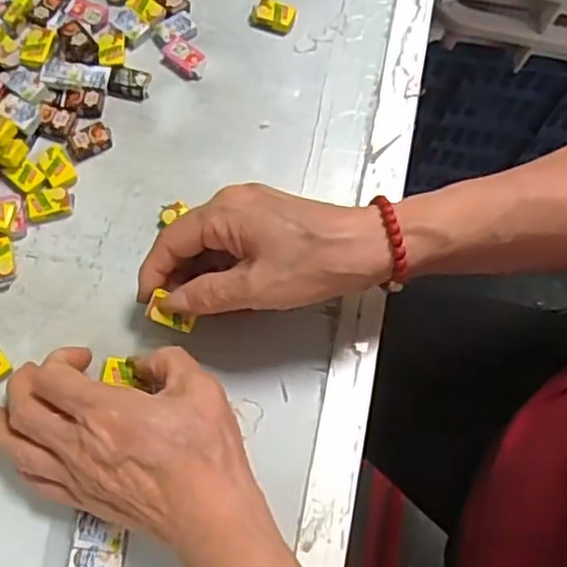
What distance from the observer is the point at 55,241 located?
39.4cm

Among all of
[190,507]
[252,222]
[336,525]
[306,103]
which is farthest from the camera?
[306,103]

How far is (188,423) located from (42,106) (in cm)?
23.5

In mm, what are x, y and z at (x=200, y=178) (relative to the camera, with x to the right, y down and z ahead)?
(-53, -65, 413)

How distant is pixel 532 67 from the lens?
31.74 inches

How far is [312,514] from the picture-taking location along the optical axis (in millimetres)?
351

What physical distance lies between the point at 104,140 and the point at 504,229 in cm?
23.9

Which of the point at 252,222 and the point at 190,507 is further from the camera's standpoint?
the point at 252,222

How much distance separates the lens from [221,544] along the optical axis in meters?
0.280

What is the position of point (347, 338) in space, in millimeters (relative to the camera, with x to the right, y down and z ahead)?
(34, 31, 385)

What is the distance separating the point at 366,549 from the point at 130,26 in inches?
33.76

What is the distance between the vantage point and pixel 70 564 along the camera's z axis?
0.322m

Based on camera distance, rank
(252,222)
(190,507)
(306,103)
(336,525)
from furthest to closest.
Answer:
1. (306,103)
2. (336,525)
3. (252,222)
4. (190,507)

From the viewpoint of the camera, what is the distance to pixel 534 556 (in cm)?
35.0

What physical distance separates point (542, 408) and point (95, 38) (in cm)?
36.8

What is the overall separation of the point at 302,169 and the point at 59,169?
15.0 centimetres

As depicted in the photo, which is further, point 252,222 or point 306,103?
point 306,103

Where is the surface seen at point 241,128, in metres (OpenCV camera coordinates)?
(-0.029, -0.099, 0.431)

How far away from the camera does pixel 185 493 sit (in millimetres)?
289

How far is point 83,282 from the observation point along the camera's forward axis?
38.4 centimetres

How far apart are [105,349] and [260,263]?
11.3 centimetres

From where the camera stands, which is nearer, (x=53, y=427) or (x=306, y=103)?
(x=53, y=427)

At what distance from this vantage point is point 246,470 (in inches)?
11.67
